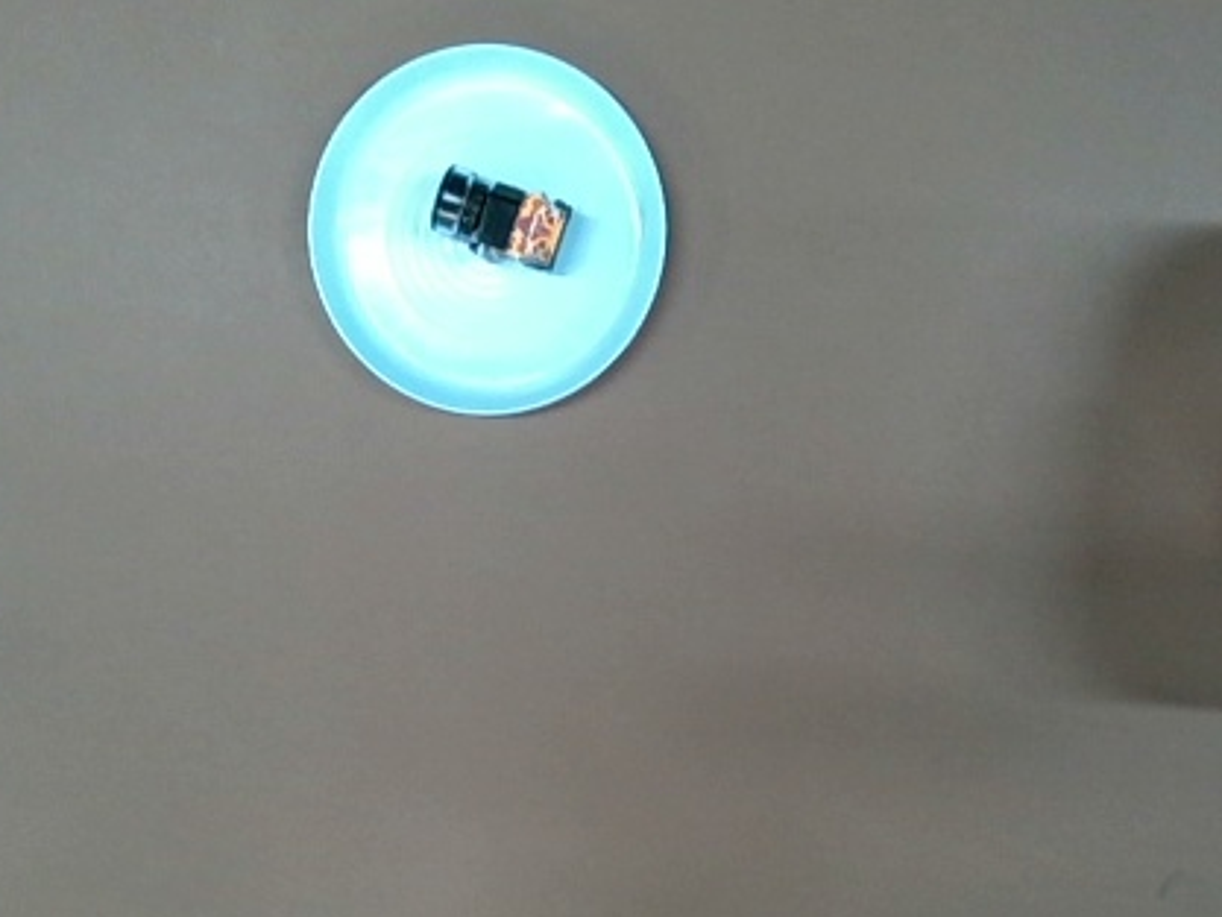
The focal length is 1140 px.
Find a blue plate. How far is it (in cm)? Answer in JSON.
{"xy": [464, 332], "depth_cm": 60.5}
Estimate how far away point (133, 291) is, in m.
0.61
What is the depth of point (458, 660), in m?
0.64
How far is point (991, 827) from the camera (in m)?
0.65
